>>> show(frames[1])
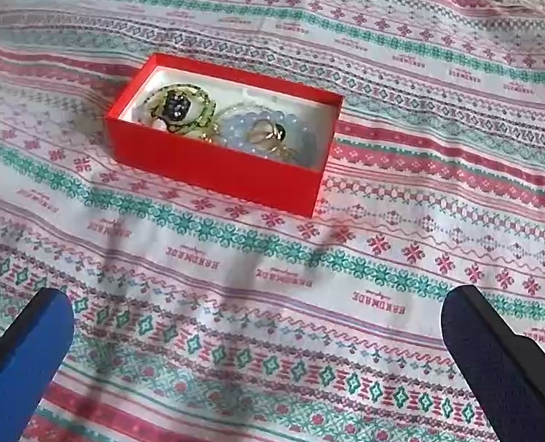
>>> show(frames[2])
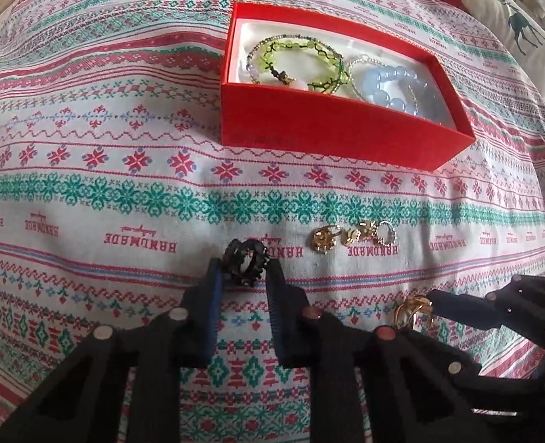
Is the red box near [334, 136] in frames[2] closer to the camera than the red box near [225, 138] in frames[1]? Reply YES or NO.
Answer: YES.
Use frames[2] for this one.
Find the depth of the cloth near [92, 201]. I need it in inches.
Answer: 4.4
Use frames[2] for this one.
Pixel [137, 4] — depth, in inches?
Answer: 6.0
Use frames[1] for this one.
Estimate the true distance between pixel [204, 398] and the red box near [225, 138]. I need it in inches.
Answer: 7.6
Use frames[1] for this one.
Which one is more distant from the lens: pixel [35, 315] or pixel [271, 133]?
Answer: pixel [271, 133]
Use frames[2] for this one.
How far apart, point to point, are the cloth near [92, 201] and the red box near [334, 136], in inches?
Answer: 5.8
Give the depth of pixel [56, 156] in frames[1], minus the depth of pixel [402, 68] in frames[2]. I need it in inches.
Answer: 8.0
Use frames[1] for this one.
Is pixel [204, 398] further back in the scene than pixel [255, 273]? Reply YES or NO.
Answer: NO.
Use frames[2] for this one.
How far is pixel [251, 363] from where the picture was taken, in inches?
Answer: 4.5
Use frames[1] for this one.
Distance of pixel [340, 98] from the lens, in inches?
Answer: 14.1
